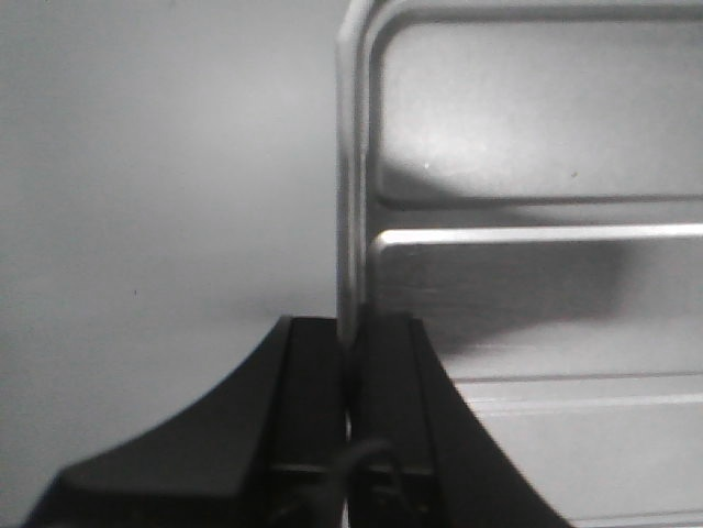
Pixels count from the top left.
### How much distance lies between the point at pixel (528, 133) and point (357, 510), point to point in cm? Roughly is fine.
9 cm.

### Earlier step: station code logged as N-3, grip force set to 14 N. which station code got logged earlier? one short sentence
The station code logged was N-3.

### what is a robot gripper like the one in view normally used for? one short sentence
It is used for grasping and holding objects.

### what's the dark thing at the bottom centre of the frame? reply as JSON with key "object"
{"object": "gripper jaws"}

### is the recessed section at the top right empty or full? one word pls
Empty

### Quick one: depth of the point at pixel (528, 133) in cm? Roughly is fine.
13 cm.

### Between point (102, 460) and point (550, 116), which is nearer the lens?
Point (102, 460).

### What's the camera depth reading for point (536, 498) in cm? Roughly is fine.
6 cm.

